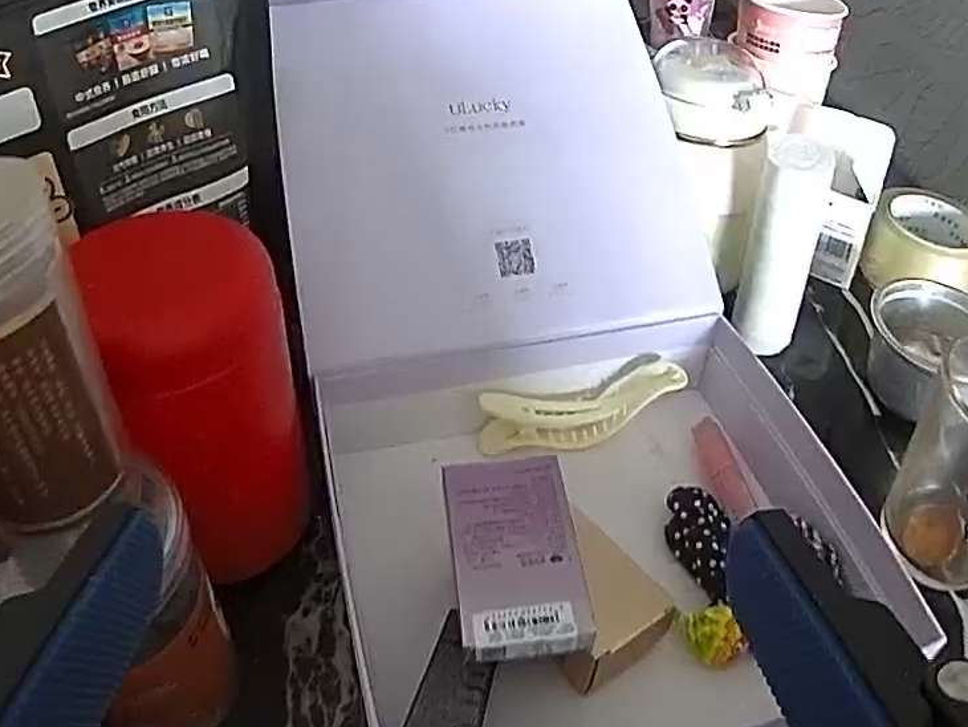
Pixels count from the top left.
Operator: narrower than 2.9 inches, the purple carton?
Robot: yes
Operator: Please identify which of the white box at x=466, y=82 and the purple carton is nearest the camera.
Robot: the purple carton
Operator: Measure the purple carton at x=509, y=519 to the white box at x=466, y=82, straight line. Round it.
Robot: 10 inches
